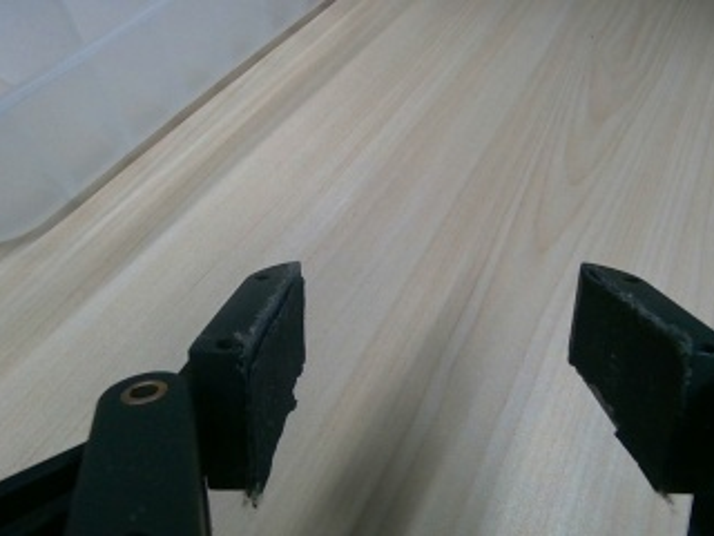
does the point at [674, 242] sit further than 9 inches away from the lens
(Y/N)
N
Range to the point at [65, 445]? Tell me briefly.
I'd estimate 5.4 inches.
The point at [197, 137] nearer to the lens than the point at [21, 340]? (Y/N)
N
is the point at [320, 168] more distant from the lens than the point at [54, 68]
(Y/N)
Y
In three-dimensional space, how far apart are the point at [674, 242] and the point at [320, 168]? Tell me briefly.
Roughly 5.6 inches.
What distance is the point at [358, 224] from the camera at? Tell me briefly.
7.0 inches.
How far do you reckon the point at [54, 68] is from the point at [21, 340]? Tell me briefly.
Roughly 3.1 inches in a straight line.
